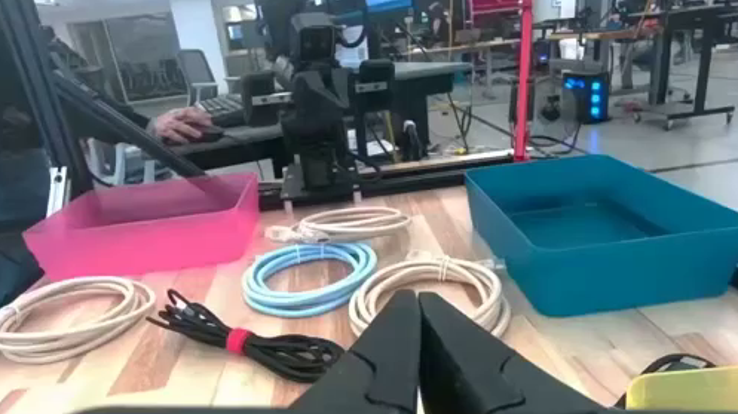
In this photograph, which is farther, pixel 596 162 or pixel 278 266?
pixel 596 162

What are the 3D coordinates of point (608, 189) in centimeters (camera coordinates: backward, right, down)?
(-61.0, 30.4, -2.2)

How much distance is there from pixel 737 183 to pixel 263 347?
371.5 cm

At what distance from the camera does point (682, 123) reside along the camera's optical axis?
14.822 ft

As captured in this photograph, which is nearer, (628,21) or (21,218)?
(21,218)

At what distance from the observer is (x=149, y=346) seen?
1.419ft

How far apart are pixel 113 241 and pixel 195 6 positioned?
3.842 m

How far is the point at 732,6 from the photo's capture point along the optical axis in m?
4.012

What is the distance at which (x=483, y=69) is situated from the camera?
4.403 metres

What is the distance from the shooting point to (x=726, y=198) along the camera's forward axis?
2922mm

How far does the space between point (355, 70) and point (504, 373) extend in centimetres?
57.8

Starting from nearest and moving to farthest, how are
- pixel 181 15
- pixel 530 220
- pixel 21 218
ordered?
pixel 530 220, pixel 21 218, pixel 181 15

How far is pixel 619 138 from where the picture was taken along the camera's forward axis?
13.995 ft

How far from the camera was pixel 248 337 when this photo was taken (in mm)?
396

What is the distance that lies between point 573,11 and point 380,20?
12.840 feet

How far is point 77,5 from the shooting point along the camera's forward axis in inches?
150.76

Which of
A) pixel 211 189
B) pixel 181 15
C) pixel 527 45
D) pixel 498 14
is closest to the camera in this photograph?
pixel 527 45

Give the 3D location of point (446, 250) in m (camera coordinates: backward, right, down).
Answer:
(-0.554, 0.089, 0.050)

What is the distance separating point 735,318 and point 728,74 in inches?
235.04

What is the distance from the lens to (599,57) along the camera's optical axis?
453.9 centimetres

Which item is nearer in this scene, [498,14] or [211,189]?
[211,189]

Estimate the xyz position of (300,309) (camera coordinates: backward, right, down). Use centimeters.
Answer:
(-45.5, -6.5, 9.8)

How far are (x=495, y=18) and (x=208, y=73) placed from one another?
2537 mm
